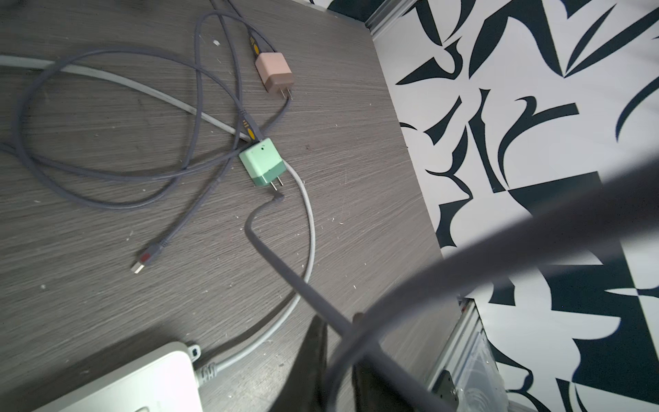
1. Let's figure out how wide the green charger located at (262, 160) is. Roughly is fine.
roughly 44 millimeters
2. Give me the depth of the green charger located at (262, 160). Roughly is fine.
282 millimeters from the camera.
